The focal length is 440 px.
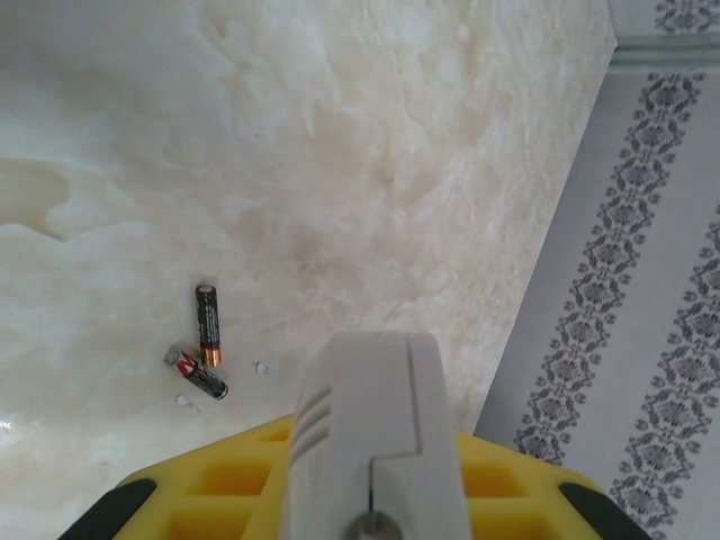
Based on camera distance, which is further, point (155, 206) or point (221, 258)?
point (221, 258)

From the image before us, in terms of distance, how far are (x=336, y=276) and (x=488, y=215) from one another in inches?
8.75

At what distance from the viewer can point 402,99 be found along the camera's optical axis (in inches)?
11.79

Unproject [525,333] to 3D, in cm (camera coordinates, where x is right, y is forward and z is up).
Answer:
(26.4, 67.1, -9.1)

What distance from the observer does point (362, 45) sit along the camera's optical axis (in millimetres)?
258

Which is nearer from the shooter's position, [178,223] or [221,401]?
[178,223]

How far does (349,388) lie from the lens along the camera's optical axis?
62mm

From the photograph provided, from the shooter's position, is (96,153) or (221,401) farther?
(221,401)

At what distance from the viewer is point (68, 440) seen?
0.195 meters

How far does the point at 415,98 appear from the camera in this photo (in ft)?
1.016

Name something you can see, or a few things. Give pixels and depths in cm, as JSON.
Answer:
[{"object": "remote control", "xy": [377, 428], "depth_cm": 5.7}]

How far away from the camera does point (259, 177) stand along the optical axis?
9.11 inches

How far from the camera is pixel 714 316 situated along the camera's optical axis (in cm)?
54.7

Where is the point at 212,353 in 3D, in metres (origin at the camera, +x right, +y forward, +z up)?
(-0.074, 0.233, -0.042)

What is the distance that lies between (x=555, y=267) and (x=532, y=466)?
2.169ft

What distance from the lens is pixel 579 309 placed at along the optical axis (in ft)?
2.089

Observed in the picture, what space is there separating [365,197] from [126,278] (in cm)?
16.0

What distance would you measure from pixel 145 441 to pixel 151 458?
1.2 centimetres
